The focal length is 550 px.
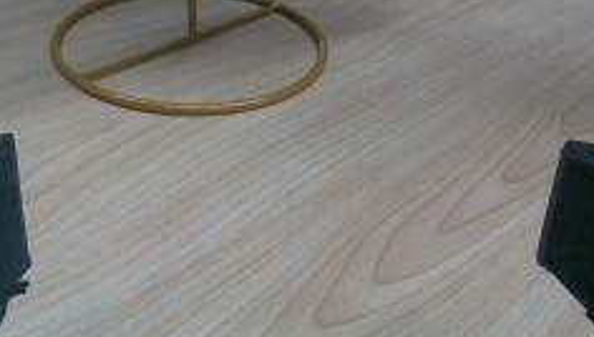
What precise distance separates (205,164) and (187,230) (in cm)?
4.0

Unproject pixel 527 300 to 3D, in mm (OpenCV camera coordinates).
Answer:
(76, 44, 195)

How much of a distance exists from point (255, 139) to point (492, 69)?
16.3 centimetres

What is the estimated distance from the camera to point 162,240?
0.634ft

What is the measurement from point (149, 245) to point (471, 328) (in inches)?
4.31

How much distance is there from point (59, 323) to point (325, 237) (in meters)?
0.096

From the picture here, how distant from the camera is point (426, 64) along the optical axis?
0.327 m

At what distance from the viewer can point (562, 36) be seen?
1.253 feet

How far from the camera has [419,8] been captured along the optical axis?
0.396 meters

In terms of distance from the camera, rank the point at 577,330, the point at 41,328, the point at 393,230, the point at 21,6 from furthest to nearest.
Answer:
the point at 21,6 → the point at 393,230 → the point at 577,330 → the point at 41,328

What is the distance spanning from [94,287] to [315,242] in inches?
3.11

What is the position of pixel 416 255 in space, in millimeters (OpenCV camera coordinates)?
(42, 31, 204)

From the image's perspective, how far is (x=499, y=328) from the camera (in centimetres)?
18.4

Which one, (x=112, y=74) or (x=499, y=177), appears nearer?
(x=499, y=177)

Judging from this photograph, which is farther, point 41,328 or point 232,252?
point 232,252

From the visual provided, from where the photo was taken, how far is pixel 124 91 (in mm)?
267

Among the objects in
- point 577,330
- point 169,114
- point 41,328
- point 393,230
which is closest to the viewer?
point 41,328

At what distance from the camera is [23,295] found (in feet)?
0.549

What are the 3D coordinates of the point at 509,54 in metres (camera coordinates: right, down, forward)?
(0.130, -0.071, 0.352)

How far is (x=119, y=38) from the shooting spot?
0.311 m

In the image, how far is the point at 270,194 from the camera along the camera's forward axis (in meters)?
0.220

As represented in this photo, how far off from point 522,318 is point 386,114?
12.1cm

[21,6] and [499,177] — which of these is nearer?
[499,177]
